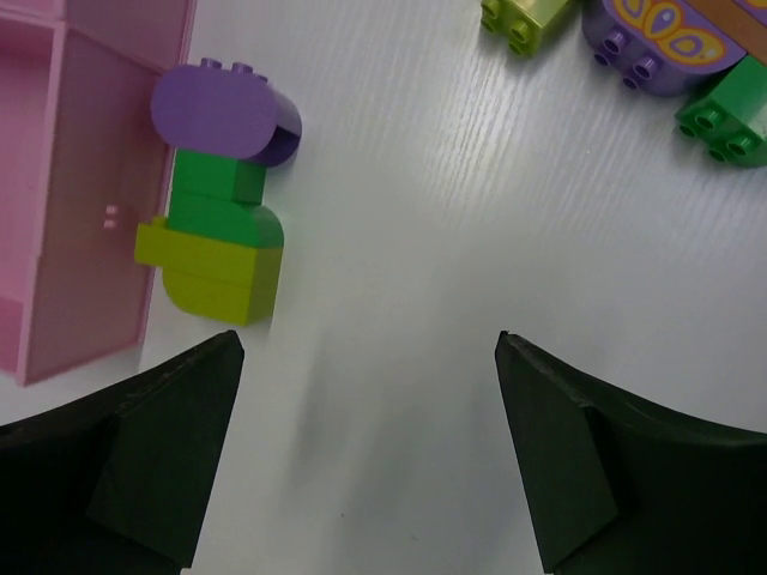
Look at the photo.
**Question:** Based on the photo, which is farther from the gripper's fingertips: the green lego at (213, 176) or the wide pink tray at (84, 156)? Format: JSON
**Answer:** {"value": "wide pink tray"}

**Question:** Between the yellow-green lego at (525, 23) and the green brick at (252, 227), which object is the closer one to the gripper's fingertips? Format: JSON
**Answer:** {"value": "green brick"}

